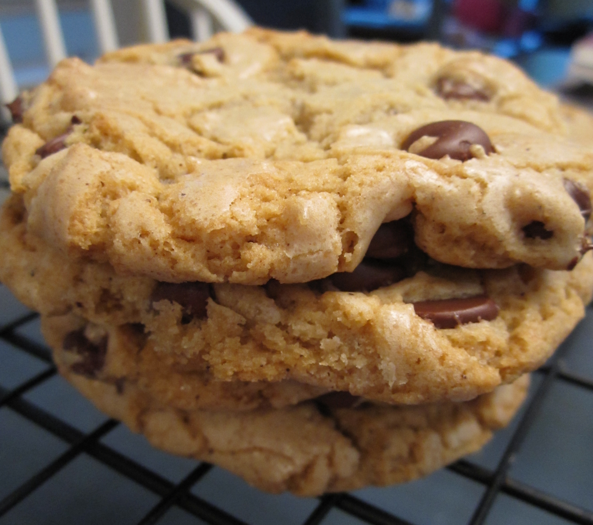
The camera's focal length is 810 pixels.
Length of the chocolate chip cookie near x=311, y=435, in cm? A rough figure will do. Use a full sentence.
In real life, the chocolate chip cookie near x=311, y=435 is about 7 cm long.
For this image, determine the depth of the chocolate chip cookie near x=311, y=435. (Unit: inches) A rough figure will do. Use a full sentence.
Seen from the camera, the chocolate chip cookie near x=311, y=435 lies at a depth of 5 in.
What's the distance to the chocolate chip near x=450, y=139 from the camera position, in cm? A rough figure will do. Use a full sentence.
In camera coordinates, the chocolate chip near x=450, y=139 has a depth of 11 cm.
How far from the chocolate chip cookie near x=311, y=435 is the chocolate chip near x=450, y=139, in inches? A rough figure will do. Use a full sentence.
The estimated distance from the chocolate chip cookie near x=311, y=435 to the chocolate chip near x=450, y=139 is 2 in.
